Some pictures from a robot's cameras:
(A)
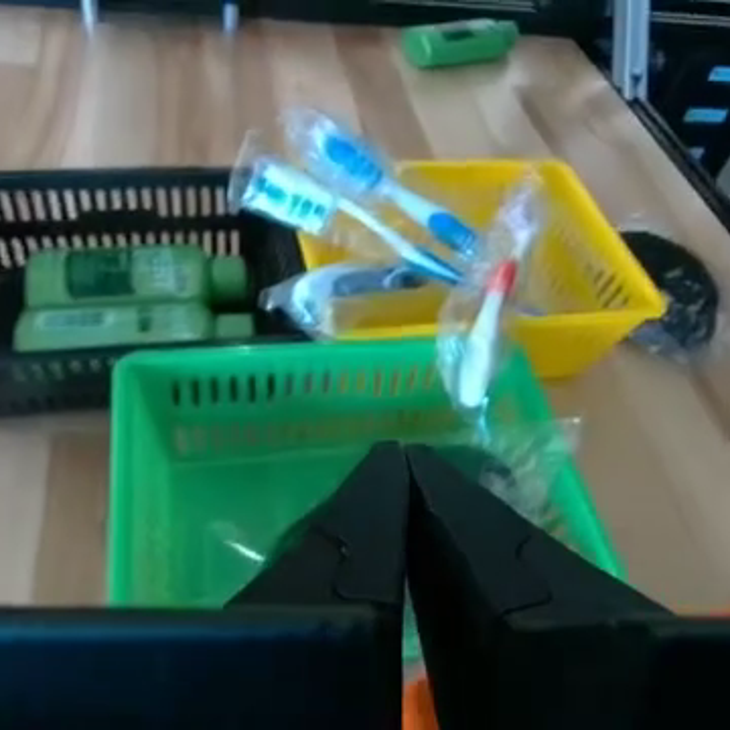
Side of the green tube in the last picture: left.
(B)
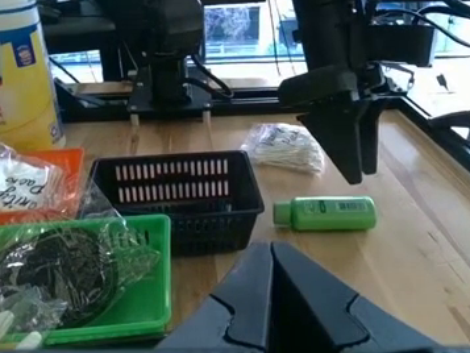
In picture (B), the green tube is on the right.
